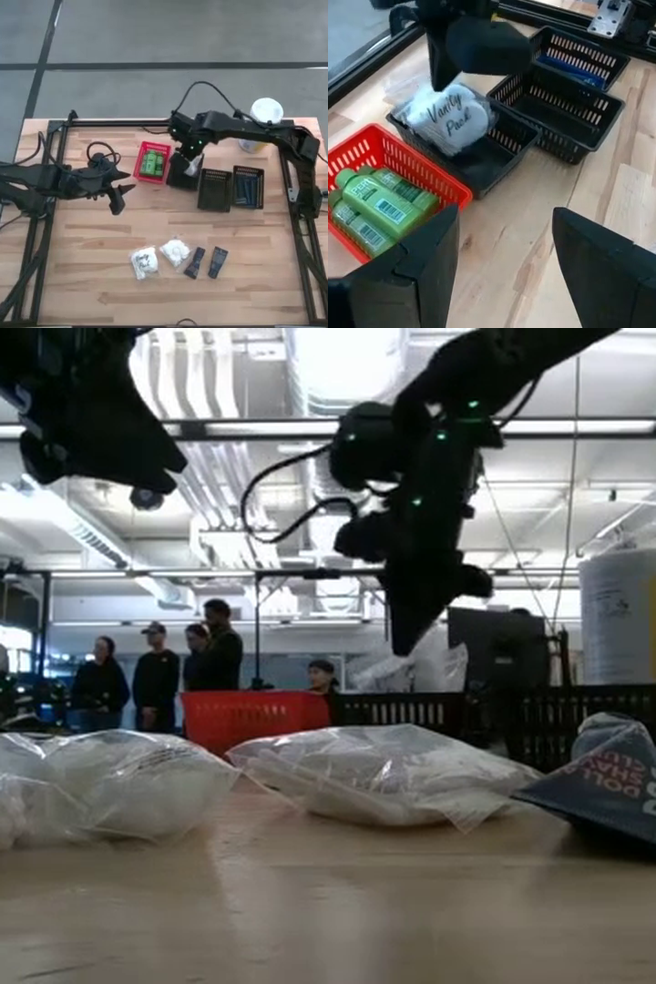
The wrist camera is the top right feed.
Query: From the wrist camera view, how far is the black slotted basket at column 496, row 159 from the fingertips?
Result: 10.9 inches
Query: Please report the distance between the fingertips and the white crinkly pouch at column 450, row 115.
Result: 10.1 inches
